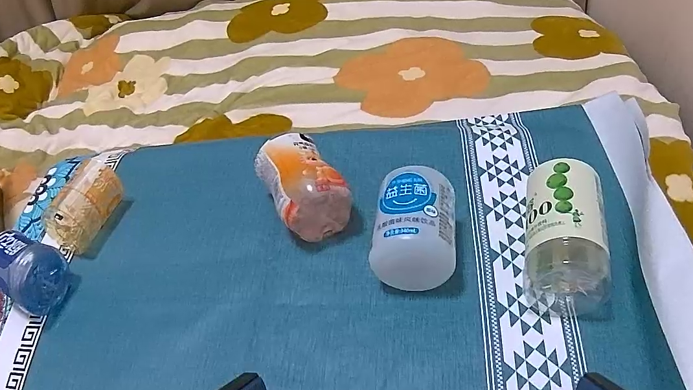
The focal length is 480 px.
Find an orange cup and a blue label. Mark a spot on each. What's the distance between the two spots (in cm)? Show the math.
Orange cup: pixel (306, 195), depth ≈ 35.3 cm
Blue label: pixel (406, 192), depth ≈ 34.1 cm
Gap in the image plane ≈ 7.5 cm
Depth gap = 35.3 - 34.1 = 1.2 cm
Straight-line distance = √(gap in the image plane² + depth gap²) = √(7.5² + 1.2²) = 7.6 cm
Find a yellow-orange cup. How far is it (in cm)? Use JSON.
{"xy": [82, 203], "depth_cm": 37.5}
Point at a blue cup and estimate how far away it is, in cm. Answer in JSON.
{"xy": [24, 267], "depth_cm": 31.8}
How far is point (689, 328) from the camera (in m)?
0.274
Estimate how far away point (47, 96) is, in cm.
101.1
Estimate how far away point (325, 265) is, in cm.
37.9
